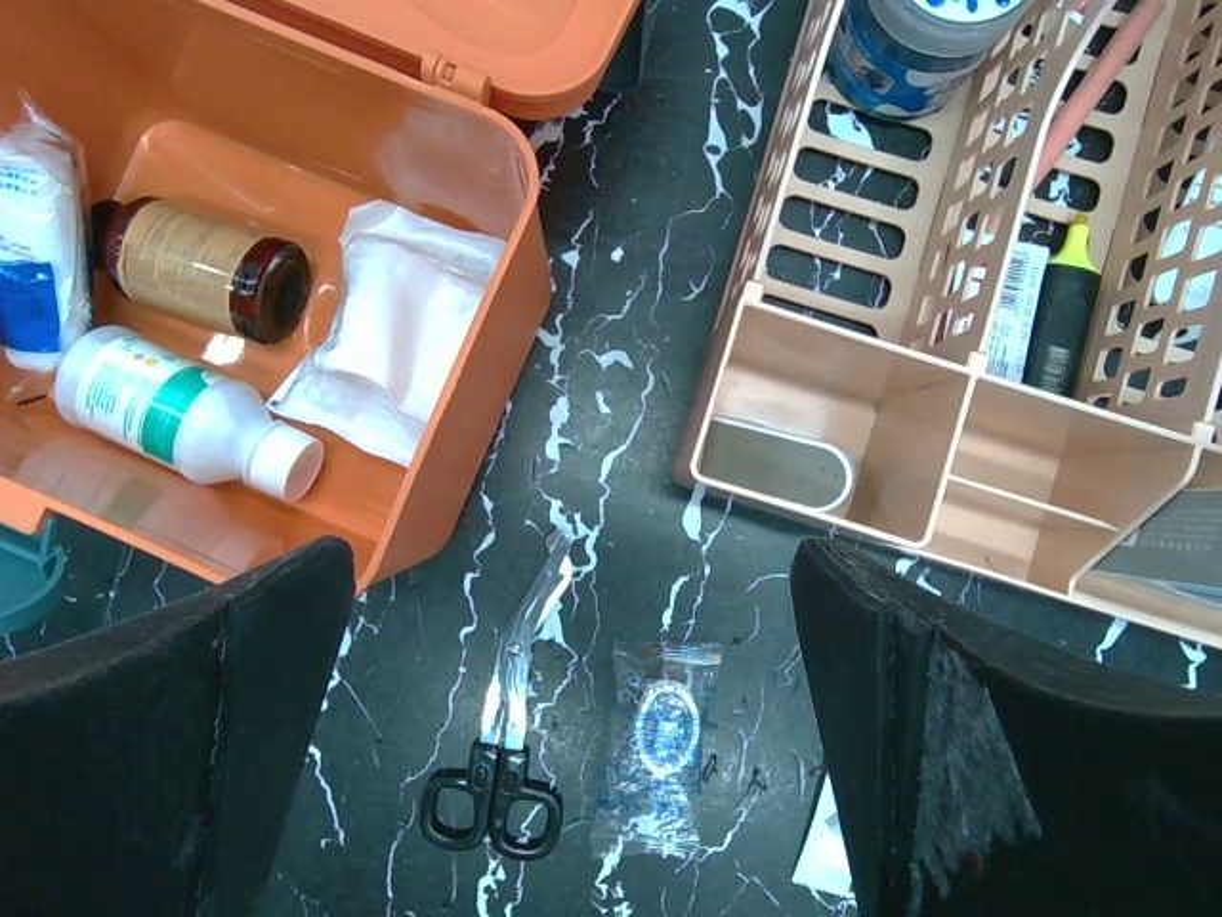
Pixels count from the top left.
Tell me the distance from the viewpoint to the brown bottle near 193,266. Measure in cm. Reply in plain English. The range from the camera to the brown bottle near 193,266 is 29.3 cm.
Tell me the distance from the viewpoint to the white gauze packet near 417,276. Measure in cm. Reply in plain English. The range from the camera to the white gauze packet near 417,276 is 31.5 cm.
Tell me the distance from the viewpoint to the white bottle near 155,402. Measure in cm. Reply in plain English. The range from the camera to the white bottle near 155,402 is 29.0 cm.
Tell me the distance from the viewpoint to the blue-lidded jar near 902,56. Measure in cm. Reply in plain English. The range from the camera to the blue-lidded jar near 902,56 is 29.5 cm.
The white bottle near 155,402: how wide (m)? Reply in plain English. In reality, the white bottle near 155,402 is 0.041 m wide.
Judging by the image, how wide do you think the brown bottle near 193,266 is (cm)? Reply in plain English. For the brown bottle near 193,266, the width is 4.1 cm.
